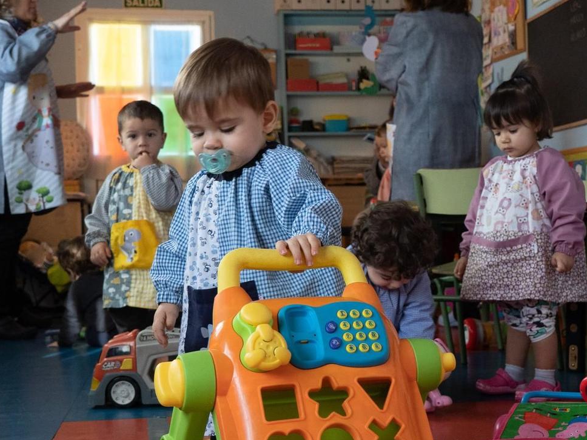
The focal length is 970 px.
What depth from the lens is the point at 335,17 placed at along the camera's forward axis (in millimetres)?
8564

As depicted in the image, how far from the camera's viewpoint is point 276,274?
73.2 inches

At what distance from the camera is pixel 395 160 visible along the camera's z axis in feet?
13.4

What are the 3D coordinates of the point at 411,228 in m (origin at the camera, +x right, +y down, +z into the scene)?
(0.33, 0.02, 2.70)

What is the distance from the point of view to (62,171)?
4.79 m

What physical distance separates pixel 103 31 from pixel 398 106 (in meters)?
5.05

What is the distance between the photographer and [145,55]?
8608mm

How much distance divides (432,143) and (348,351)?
2754mm

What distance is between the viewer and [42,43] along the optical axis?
4.50 meters

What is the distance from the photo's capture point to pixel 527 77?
303 centimetres

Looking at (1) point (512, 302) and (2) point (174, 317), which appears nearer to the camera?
(2) point (174, 317)

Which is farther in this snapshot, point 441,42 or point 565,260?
point 441,42

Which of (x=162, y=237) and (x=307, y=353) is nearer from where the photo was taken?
(x=307, y=353)

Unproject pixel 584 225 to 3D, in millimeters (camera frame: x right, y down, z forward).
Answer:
(900, 17, 2947)

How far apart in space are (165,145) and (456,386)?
590 centimetres

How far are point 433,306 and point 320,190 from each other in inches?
43.3

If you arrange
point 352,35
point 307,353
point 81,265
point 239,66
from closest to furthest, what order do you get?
point 307,353 → point 239,66 → point 81,265 → point 352,35

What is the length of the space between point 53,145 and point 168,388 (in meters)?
3.58

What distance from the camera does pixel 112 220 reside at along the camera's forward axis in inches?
141

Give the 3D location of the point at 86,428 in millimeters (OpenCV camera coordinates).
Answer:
(-549, 558, 2644)

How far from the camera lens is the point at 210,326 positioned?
1900mm

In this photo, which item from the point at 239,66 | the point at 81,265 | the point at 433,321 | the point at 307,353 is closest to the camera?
the point at 307,353

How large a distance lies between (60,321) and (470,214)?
2939mm
